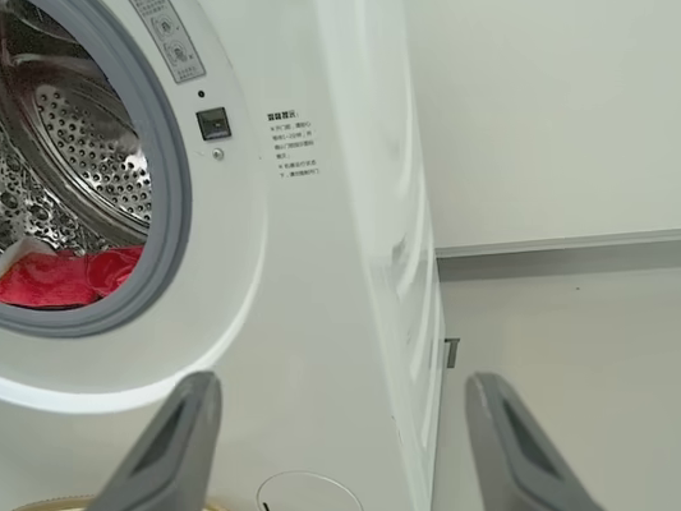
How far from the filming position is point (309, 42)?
0.393m

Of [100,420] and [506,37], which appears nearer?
[100,420]

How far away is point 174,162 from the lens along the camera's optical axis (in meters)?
0.455

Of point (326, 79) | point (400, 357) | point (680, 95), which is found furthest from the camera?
point (680, 95)

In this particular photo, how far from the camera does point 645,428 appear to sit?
707 mm

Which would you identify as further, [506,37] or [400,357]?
[506,37]

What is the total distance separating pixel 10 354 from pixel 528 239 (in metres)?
0.769

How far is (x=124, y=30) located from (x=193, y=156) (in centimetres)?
9.0

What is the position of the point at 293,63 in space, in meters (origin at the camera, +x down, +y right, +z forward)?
(-0.116, -0.030, 0.399)

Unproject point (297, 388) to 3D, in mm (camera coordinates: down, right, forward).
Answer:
(109, -36, 513)

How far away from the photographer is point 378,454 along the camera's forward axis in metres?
0.531

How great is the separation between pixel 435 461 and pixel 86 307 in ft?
1.390

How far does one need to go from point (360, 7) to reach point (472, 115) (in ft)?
1.595

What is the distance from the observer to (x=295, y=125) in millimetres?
414

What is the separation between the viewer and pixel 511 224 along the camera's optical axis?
1.025 m

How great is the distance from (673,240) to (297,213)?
0.869 meters

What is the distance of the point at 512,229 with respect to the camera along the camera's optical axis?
1.028m

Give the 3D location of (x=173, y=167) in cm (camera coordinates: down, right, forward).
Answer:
(-6.2, -12.0, 45.7)

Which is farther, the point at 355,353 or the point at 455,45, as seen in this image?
the point at 455,45

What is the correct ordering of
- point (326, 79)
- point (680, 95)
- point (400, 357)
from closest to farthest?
point (326, 79) < point (400, 357) < point (680, 95)

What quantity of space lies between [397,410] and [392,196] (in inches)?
7.45

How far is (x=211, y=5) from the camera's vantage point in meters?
0.391

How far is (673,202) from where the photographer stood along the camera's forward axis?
958 mm
